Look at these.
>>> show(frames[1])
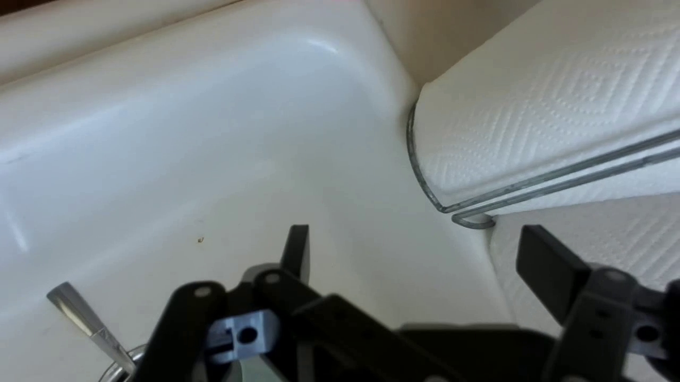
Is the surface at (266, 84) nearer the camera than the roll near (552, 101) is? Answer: No
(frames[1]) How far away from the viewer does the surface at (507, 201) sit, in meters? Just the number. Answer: 0.26
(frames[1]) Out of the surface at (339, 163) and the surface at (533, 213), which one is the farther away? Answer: surface at (339, 163)
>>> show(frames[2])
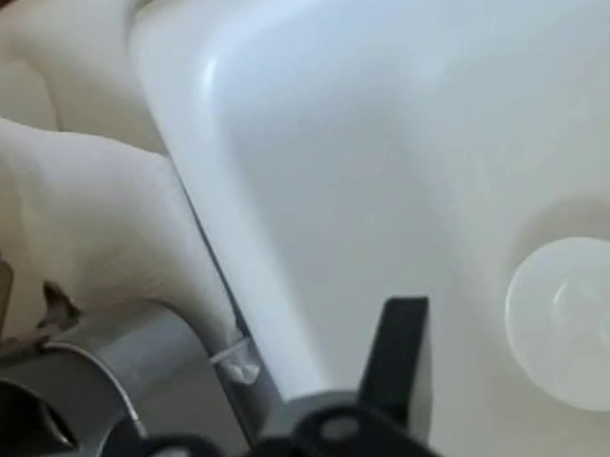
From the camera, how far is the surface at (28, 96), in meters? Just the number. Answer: 0.73
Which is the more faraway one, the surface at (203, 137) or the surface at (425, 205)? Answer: surface at (425, 205)
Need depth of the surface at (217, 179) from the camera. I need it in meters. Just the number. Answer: 0.64
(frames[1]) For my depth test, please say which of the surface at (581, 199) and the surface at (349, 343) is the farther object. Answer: surface at (581, 199)
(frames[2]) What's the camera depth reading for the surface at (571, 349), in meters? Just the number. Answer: 0.71
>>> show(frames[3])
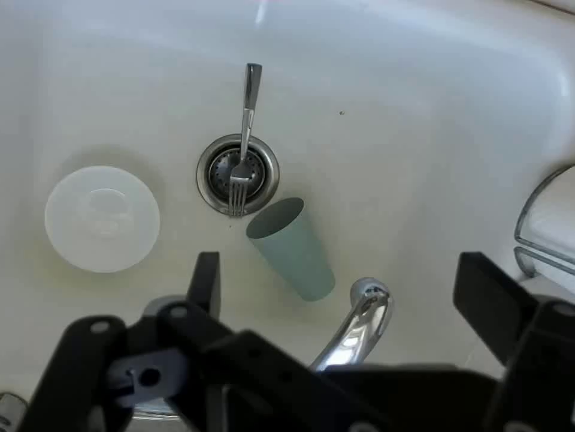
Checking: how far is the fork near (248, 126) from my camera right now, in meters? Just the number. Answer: 0.57
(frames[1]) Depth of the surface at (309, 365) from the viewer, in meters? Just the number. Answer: 0.10
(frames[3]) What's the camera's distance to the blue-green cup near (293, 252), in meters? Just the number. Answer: 0.57
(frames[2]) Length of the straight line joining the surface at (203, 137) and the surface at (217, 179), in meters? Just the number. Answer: 0.03
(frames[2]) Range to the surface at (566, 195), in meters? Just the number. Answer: 0.69
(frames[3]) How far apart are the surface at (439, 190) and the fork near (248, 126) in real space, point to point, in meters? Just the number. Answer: 0.27
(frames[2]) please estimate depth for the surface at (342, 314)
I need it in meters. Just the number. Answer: 0.68
